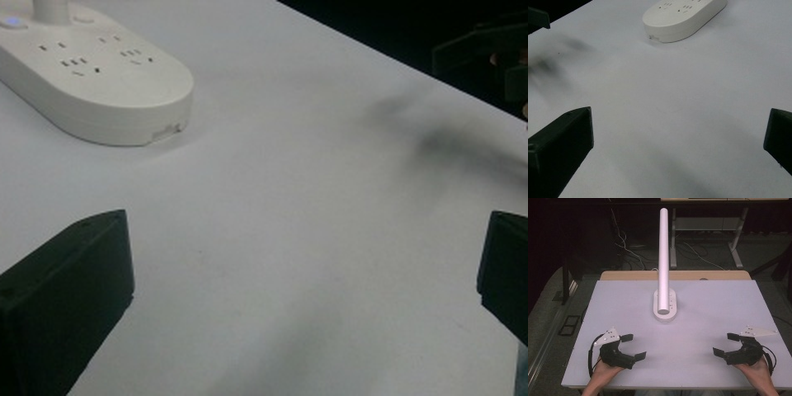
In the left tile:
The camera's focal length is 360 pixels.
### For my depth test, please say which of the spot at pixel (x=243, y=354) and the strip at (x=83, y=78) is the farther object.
strip at (x=83, y=78)

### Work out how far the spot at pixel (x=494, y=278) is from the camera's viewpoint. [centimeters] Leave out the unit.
8

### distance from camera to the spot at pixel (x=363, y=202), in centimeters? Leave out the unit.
26

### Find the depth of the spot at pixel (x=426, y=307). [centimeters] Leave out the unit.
20

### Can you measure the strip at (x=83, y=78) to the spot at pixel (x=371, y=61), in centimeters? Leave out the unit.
41

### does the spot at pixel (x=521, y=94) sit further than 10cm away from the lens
Yes.

